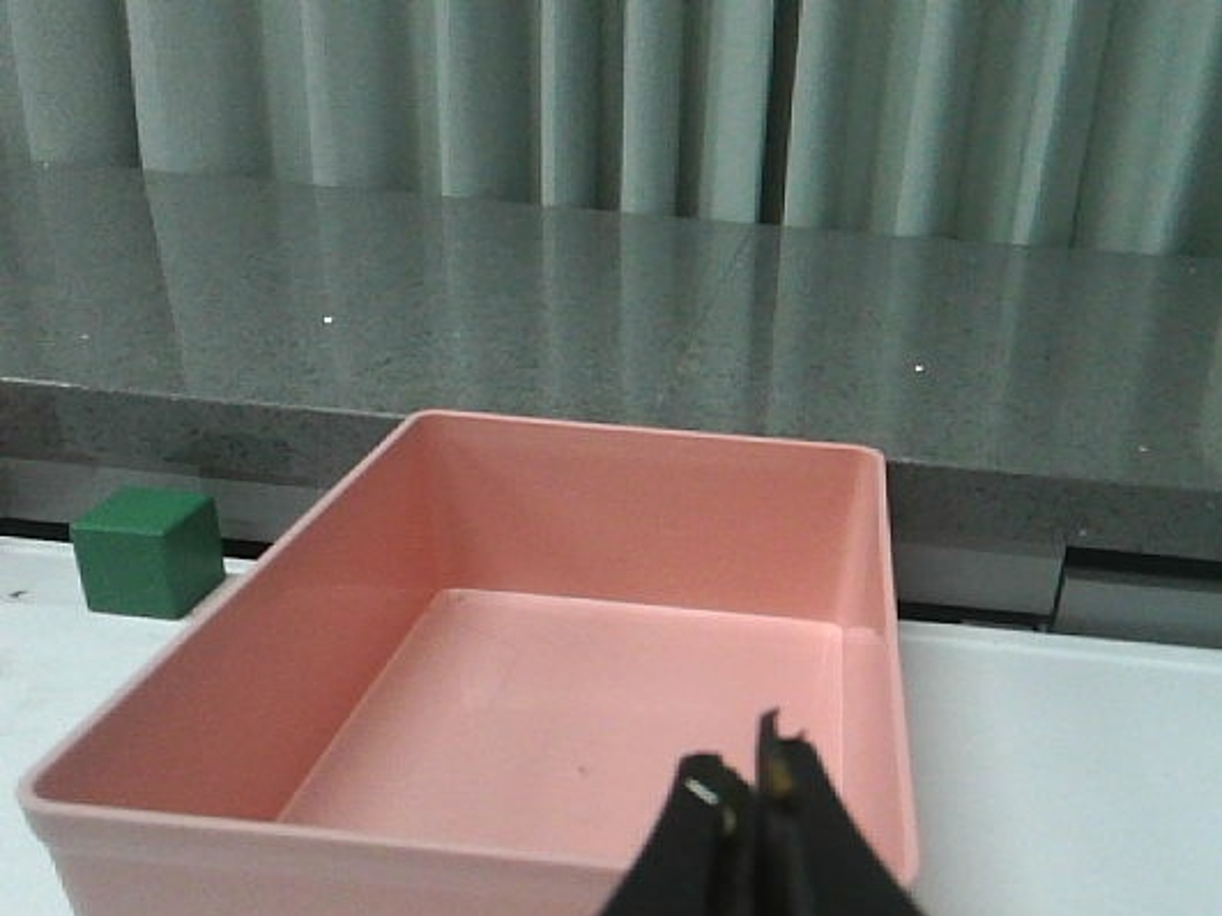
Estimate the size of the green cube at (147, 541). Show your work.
Real size ≈ 6.7 cm
Edges: (147, 489), (147, 615)
Size in the image = 615 - 489 = 126 px
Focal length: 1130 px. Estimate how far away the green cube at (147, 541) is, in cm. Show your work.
Depth = focal length × real size / size in the image = 1130 × 6.7 / 126 = 60.1 cm
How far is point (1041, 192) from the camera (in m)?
1.139
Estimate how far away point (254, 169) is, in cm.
124.0
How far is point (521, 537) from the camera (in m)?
0.598
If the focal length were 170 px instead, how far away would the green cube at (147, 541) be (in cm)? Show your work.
Depth = focal length × real size / size in the image = 170 × 6.7 / 126 = 9.0 cm
